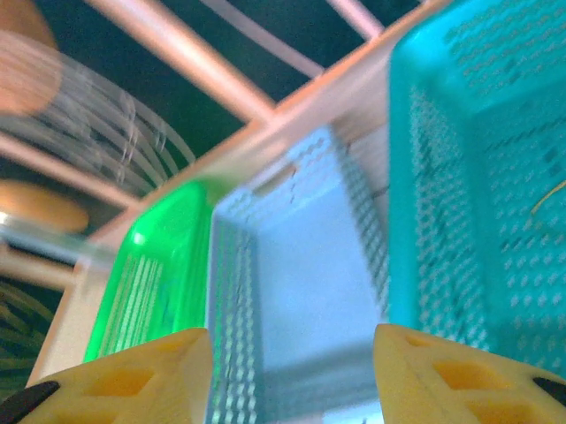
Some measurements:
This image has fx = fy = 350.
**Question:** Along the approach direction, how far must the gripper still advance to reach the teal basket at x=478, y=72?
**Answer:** ~29.0 centimetres

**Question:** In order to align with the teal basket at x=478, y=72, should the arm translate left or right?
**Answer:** right

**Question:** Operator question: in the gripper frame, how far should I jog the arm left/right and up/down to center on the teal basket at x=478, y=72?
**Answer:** right 18.5 centimetres / up 4.7 centimetres

